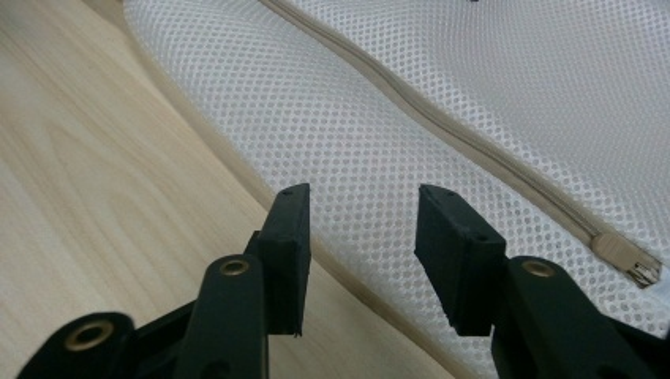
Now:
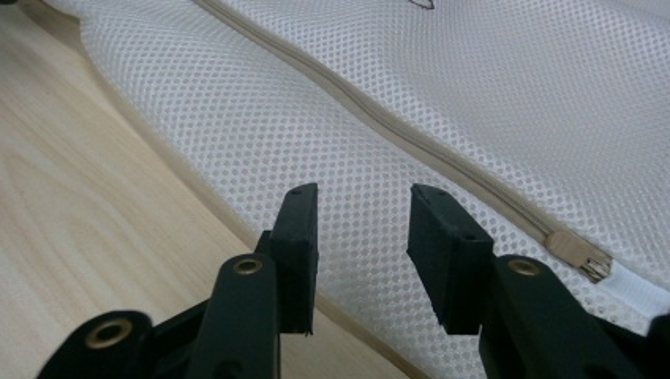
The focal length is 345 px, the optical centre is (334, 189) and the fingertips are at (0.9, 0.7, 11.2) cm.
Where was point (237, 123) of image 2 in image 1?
[281, 106]
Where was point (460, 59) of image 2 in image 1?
[504, 53]
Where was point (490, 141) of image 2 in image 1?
[535, 138]
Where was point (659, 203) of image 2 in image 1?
out of view
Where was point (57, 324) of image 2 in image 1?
[98, 295]
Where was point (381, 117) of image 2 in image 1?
[424, 108]
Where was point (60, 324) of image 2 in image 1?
[101, 296]
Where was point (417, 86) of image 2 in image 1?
[461, 78]
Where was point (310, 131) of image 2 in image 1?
[353, 118]
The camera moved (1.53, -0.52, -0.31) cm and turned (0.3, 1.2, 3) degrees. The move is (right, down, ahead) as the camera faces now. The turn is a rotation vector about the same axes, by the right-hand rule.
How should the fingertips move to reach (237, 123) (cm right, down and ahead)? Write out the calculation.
Match in image 1: (281, 106)
Lens distortion: small
With the camera's turn undone = (281, 106) rotated by (-0.3, -1.2, -3) degrees = (269, 111)
Shift in x = 269 - 237 = 32 px
Pixels from centre = 269 - 334 = -65 px
Depth = (focal length * move right - pixels from centre * move ahead) / shift = (345 * 1.53 - (-65) * (-0.31)) / 32 = (527.85 - 20.15) / 32 = 507.7 / 32 = 15.9 cm
Right of the camera = (x - centre x) * depth / focal length = (237 - 334) * 15.9 / 345 = -4.5 cm
Down from the camera = (y - centre y) * depth / focal length = (123 - 189) * 15.9 / 345 = -3.0 cm
Offset = (right, down, depth) - fingertips = (-4.5, -3.0, 15.9) - (0.9, 0.7, 11.2) = (-5.4, -3.7, 4.7) cm
Is that point where the fingertips would close? no
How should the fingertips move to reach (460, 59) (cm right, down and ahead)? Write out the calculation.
Match in image 1: (504, 53)
Lens distortion: small
With the camera's turn undone = (504, 53) rotated by (-0.3, -1.2, -3) degrees = (488, 48)
Shift in x = 488 - 460 = 28 px
Pixels from centre = 488 - 334 = 154 px
Depth = (focal length * move right - pixels from centre * move ahead) / shift = (345 * 1.53 - 154 * (-0.31)) / 28 = (527.85 - (-47.74)) / 28 = 575.59 / 28 = 20.6 cm
Right of the camera = (x - centre x) * depth / focal length = (460 - 334) * 20.6 / 345 = 7.5 cm
Down from the camera = (y - centre y) * depth / focal length = (59 - 189) * 20.6 / 345 = -7.8 cm
Offset = (right, down, depth) - fingertips = (7.5, -7.8, 20.6) - (0.9, 0.7, 11.2) = (6.6, -8.5, 9.4) cm
Is that point where the fingertips would close? no
